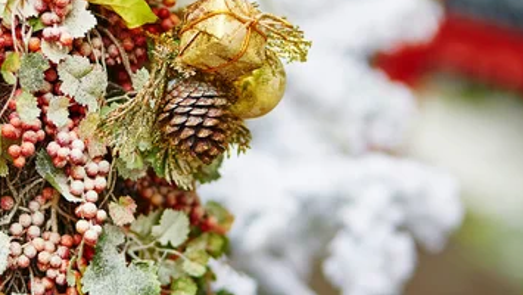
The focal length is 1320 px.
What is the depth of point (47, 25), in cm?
64.0
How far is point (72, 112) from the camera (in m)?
0.659
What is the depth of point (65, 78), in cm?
64.6
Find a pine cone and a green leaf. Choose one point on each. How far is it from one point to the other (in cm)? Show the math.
Pine cone: at (196, 120), depth ≈ 64.9 cm
Green leaf: at (120, 282), depth ≈ 65.1 cm
Difference across the image ≈ 8.8 cm
Depth difference = 65.1 - 64.9 = 0.2 cm
Total distance = sqrt(difference across the image^2 + depth difference^2) = sqrt(8.8^2 + 0.2^2) = 8.8 cm
